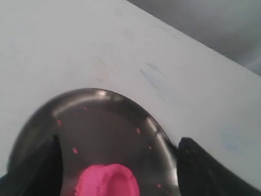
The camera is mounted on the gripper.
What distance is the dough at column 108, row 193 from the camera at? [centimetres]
Looks like 30 centimetres.

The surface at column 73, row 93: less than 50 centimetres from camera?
yes

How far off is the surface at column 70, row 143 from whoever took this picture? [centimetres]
The camera is 35 centimetres from the surface at column 70, row 143.

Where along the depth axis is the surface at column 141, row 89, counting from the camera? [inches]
The surface at column 141, row 89 sits about 20 inches away.

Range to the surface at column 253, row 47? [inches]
Somewhere near 34 inches.

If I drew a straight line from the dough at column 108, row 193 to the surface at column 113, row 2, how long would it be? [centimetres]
Close to 43 centimetres.

